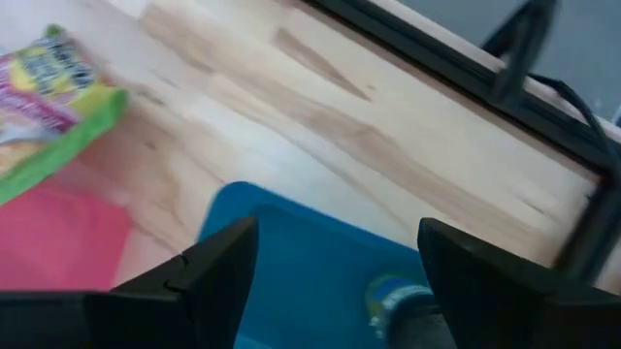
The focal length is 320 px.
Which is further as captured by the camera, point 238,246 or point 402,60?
point 402,60

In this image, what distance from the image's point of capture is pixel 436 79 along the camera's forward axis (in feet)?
0.90

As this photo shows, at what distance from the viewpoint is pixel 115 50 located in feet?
0.94

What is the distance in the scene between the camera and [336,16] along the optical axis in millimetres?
283

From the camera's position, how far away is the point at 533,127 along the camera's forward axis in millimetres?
257

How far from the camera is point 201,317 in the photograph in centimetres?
6.4

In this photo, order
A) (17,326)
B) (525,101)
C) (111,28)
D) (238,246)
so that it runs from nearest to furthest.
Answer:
(17,326)
(238,246)
(525,101)
(111,28)

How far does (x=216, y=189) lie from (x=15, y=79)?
6.37 inches

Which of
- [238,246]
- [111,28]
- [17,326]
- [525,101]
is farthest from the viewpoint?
[111,28]

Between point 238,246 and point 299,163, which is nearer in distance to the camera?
point 238,246

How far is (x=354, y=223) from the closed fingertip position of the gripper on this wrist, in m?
0.16

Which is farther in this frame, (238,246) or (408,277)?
(408,277)

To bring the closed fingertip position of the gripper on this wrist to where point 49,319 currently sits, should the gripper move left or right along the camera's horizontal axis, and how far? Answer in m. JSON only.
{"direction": "left", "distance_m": 0.039}

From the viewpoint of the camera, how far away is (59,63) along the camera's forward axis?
0.24 meters

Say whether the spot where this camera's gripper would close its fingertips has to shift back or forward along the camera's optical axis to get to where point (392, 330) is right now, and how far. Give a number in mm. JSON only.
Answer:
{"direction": "forward", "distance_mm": 83}

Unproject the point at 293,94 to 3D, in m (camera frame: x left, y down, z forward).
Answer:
(0.015, -0.072, 0.276)

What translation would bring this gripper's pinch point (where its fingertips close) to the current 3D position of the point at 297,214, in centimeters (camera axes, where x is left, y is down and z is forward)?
(2.2, 1.3, 15.6)

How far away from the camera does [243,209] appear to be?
266mm

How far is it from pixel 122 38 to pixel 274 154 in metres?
0.18

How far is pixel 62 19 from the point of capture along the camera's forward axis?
0.952ft

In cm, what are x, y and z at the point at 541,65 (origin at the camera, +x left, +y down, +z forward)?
(-19.9, -9.6, 27.0)

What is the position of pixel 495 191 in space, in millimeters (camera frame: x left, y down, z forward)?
(-154, 12, 262)

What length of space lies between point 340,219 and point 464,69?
0.16 metres

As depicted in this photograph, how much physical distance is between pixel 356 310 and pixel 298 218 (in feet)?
0.29

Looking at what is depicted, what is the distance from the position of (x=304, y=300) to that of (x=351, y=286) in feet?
0.13

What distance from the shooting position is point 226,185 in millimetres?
269

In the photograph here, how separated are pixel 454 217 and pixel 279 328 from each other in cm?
16.9
